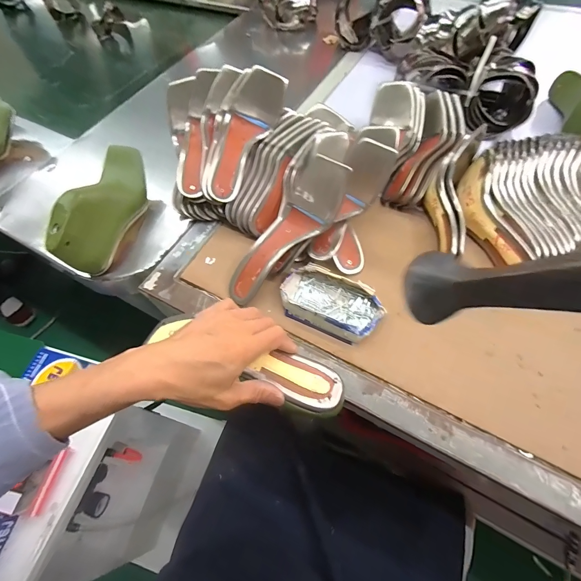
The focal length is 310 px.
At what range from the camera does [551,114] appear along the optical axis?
23.18 inches

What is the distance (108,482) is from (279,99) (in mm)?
861

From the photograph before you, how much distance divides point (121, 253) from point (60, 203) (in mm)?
118

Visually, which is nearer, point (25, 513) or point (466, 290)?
point (466, 290)

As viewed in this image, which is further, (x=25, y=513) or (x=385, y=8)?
(x=385, y=8)

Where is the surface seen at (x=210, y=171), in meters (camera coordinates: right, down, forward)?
(-0.122, -0.181, 0.467)

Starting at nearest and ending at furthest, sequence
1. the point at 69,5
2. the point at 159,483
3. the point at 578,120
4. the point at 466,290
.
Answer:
the point at 466,290 < the point at 578,120 < the point at 159,483 < the point at 69,5

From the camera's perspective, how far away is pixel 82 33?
3.564 feet

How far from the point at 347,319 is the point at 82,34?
1.425m

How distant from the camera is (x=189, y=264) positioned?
47.8cm

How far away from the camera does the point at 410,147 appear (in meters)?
0.523

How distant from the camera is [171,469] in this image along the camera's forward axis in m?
0.850

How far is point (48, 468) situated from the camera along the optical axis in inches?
16.74

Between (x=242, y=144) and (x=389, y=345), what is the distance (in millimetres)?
382

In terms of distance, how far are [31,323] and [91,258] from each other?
1.122 m

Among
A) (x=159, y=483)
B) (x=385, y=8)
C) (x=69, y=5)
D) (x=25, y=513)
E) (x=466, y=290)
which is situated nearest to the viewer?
(x=466, y=290)

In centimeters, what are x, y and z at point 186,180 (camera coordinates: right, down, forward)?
(-16.5, -17.4, 48.3)

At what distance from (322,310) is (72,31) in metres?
1.381

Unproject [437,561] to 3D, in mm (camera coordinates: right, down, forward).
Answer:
(234, 432, 487)

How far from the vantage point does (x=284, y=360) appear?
0.325 meters

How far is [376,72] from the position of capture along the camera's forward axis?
0.704 m

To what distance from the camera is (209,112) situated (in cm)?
50.7

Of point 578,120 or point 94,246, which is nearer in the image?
point 94,246
